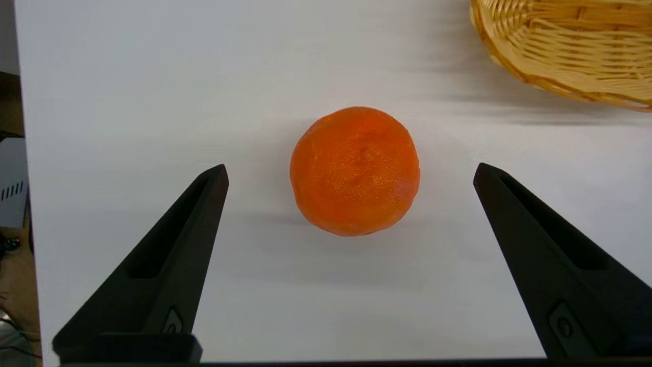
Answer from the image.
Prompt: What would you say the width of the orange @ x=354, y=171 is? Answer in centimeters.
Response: 6.9 centimeters

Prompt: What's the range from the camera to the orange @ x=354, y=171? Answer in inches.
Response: 6.5 inches

